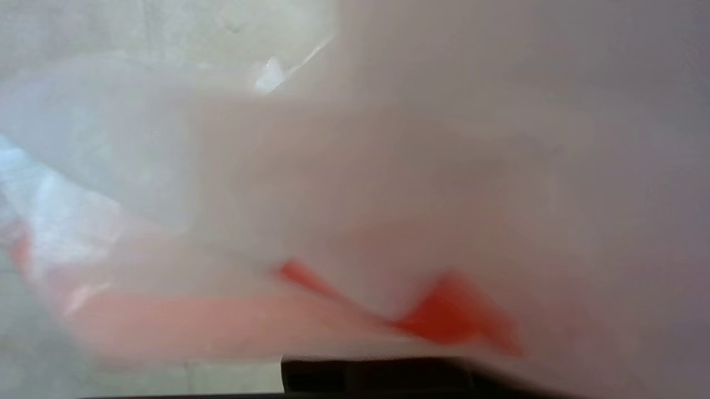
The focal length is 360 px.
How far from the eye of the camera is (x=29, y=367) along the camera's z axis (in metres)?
0.449

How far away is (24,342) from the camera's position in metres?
0.440

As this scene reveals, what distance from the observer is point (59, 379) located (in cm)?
44.9

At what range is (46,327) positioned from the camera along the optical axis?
0.433m

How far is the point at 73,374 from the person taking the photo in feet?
1.468

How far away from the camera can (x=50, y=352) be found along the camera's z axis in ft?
1.449

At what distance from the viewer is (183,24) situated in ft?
1.082

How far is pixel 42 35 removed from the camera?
337mm

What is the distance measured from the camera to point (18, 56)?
345mm
